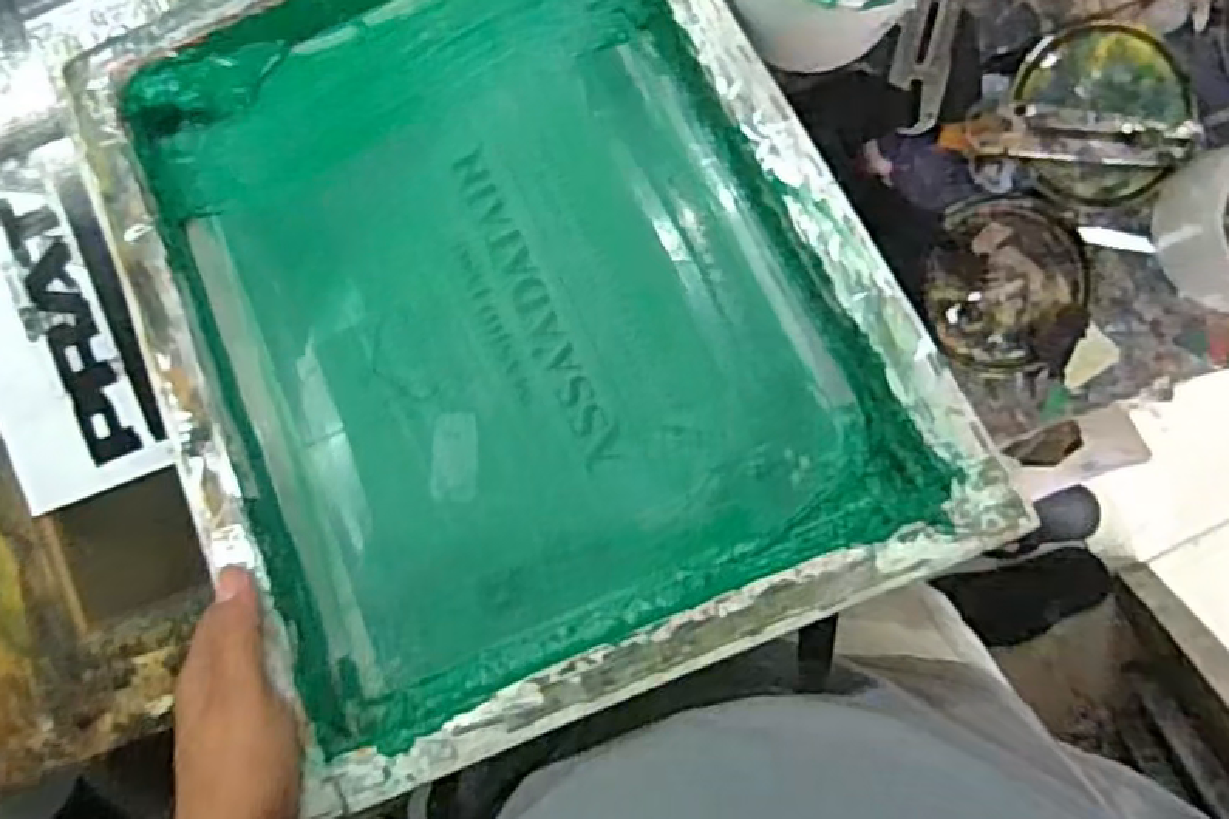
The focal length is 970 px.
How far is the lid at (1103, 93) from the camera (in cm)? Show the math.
Endpoints: (1010, 102), (1195, 102)
Physical span ≈ 10.4 cm
Span in the image = 1195 - 1010 = 185 px
Distance = focal length · physical span / span in the image = 970 · 10.4 / 185 = 54.5 cm
